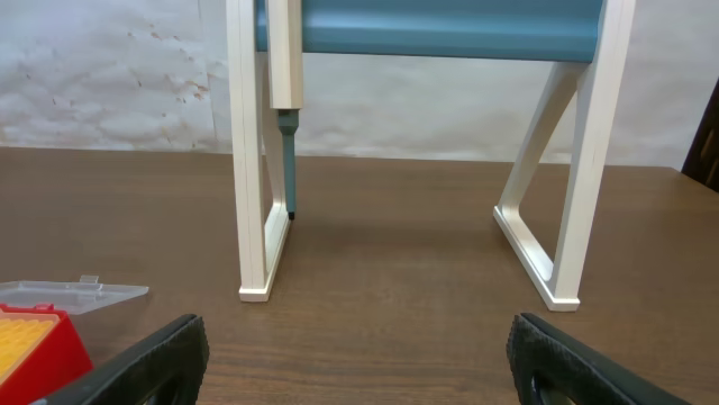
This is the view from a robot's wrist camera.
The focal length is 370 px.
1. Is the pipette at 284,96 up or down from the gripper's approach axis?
up
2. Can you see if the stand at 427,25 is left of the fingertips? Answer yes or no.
no
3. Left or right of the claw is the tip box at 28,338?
left
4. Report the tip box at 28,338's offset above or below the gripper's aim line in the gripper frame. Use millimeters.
down by 96 mm
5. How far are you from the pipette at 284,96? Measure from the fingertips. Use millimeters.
206 mm
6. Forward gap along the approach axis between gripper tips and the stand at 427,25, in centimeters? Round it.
23 cm
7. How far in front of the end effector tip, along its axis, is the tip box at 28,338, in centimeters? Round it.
8 cm
